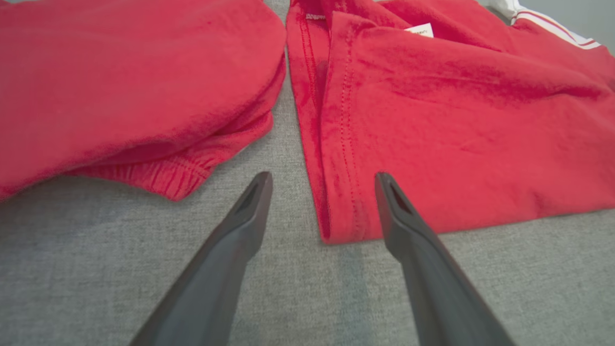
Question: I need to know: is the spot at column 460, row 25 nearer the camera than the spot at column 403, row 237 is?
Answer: No

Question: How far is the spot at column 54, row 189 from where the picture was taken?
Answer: About 4.4 inches.

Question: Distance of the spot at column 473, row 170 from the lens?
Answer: It's roughly 5.8 inches from the lens.

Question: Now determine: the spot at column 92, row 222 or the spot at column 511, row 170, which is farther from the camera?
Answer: That's the spot at column 511, row 170.

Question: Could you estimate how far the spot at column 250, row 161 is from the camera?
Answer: Around 5.3 inches.

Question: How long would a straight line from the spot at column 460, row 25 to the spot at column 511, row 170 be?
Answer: Roughly 4.7 inches.

